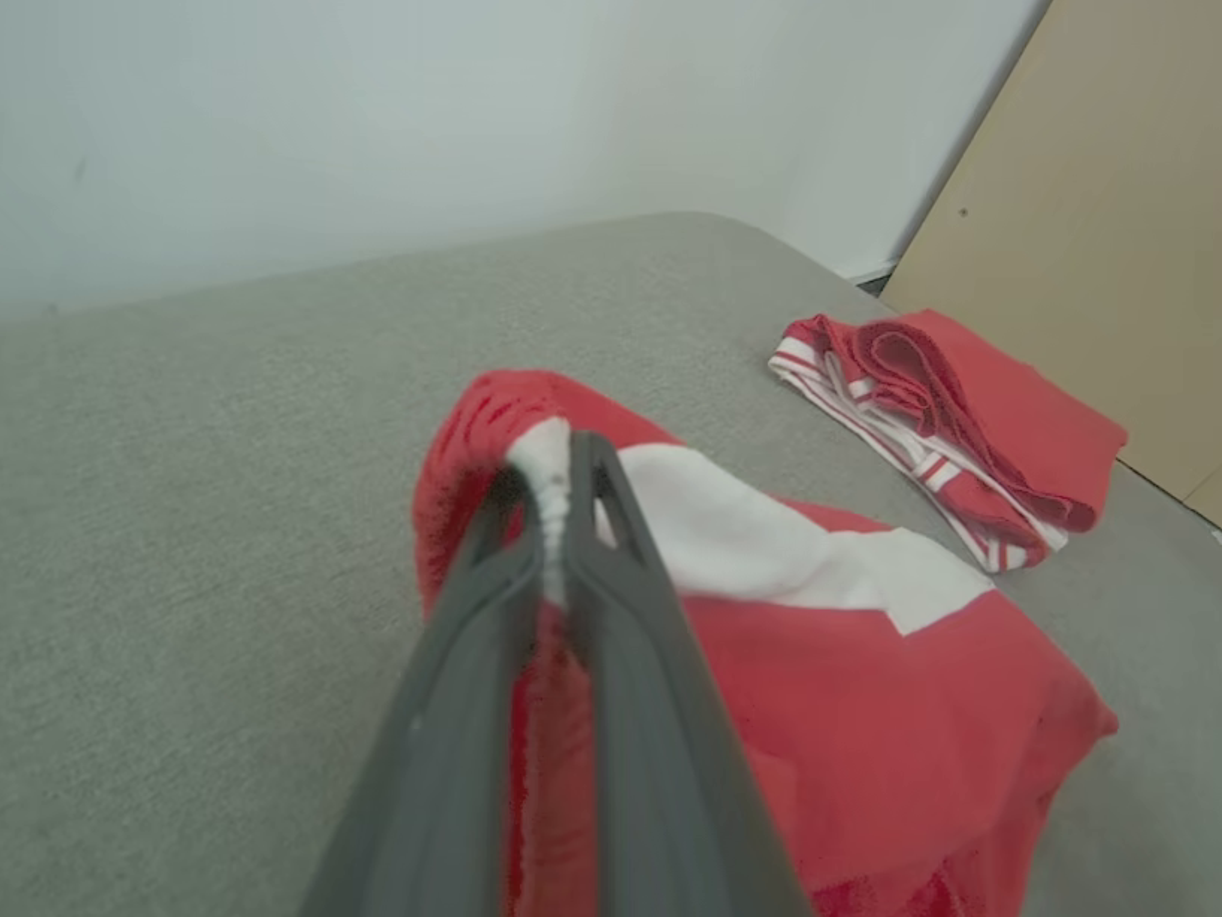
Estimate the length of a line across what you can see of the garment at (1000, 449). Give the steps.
Real size ≈ 14.4 cm
Edges: (868, 324), (1085, 529)
Apparent size = sqrt((1085 - 868)^2 + (529 - 324)^2) = 299 px
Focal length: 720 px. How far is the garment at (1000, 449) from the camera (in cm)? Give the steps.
Distance = focal length * real size / apparent size = 720 * 14.4 / 299 = 34.7 cm
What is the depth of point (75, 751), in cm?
17.8
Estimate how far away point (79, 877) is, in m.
0.159
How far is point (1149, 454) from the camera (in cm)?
105.7
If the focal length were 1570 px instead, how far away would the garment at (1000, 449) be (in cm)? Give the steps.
Distance = focal length * real size / apparent size = 1570 * 14.4 / 299 = 75.6 cm
